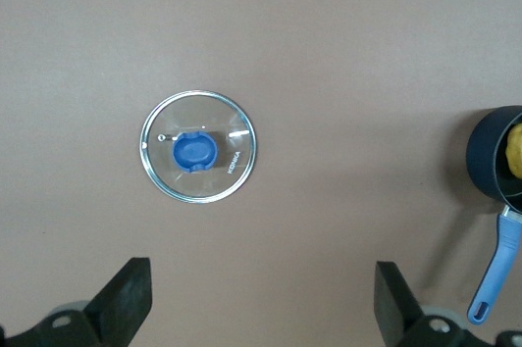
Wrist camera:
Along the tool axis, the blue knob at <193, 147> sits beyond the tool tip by 37.5 cm.
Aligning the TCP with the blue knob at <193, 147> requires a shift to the left.
